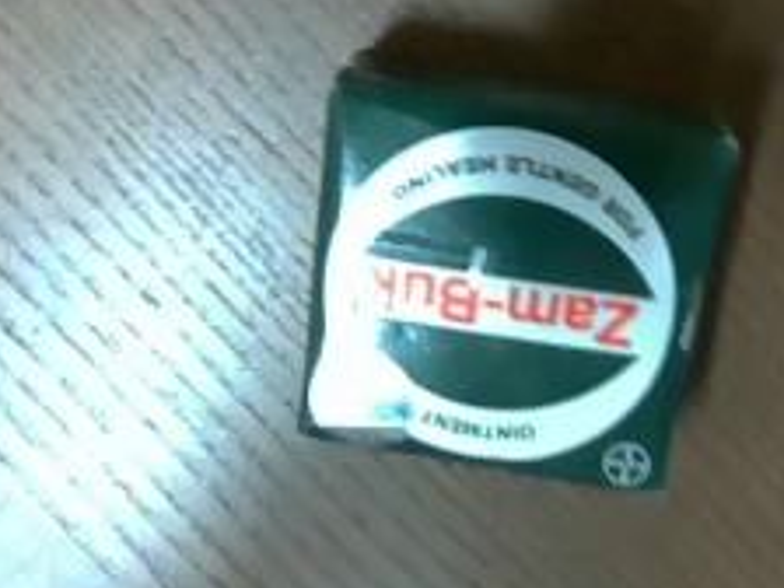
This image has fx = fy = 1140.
> Looking at the picture, what's the actual width of the dark green box at (523, 222)?
61 mm
> How far from the camera would you say the dark green box at (523, 222) is?
176 mm
